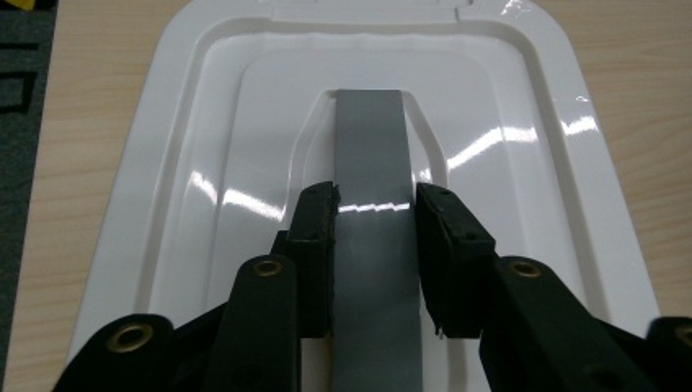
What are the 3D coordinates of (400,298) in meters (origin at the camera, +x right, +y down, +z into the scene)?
(0.014, 0.026, 0.092)

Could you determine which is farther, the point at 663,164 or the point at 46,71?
the point at 46,71

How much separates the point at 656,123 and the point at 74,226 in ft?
1.116

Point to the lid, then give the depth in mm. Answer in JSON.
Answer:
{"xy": [196, 172], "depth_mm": 160}

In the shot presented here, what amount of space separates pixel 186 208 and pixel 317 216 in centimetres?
8.9

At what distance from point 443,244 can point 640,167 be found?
212 millimetres

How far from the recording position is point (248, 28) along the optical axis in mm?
186

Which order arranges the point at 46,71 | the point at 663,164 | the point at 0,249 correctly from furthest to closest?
the point at 46,71
the point at 0,249
the point at 663,164

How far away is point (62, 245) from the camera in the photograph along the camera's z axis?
14.9 cm

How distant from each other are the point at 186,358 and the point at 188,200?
0.340 feet

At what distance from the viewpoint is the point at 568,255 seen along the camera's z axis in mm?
151

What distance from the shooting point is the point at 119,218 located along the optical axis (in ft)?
0.483

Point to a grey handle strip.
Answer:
(371, 139)

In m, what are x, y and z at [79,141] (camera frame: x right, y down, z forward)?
(-0.127, -0.026, 0.167)

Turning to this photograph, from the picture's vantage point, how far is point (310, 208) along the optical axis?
0.092m

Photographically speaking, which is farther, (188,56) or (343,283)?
(188,56)

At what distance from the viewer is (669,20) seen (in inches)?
11.04

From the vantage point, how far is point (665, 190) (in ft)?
0.696

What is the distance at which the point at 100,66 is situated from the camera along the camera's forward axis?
184 mm
